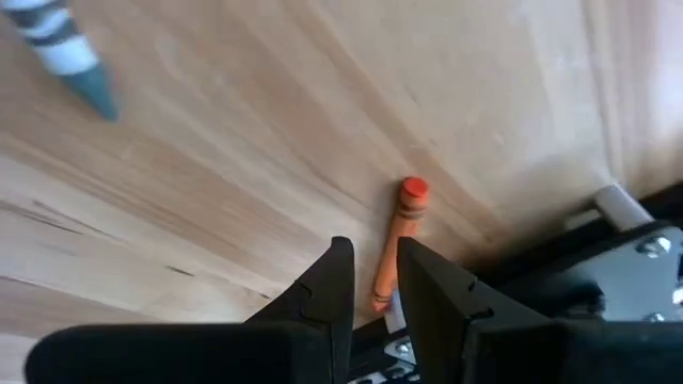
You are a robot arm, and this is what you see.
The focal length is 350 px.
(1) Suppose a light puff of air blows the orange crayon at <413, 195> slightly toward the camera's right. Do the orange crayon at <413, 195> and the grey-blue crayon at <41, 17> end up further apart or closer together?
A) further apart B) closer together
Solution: A
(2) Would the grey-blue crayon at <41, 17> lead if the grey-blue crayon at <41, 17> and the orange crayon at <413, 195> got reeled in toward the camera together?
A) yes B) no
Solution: A
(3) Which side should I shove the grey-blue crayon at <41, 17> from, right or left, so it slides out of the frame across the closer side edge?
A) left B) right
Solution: B
